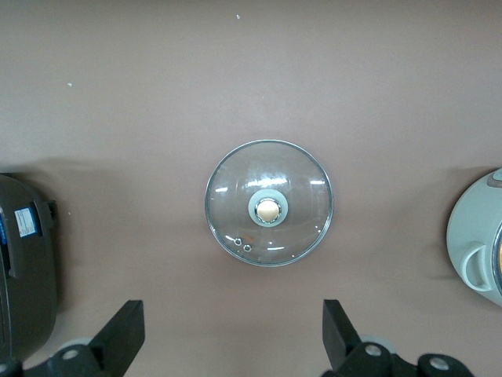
distance from camera to the lid seen at column 269, row 195 in inches? Round it. Write numbers in words.

twenty-two inches

check: width of the lid seen at column 269, row 195 < 20 inches?

yes

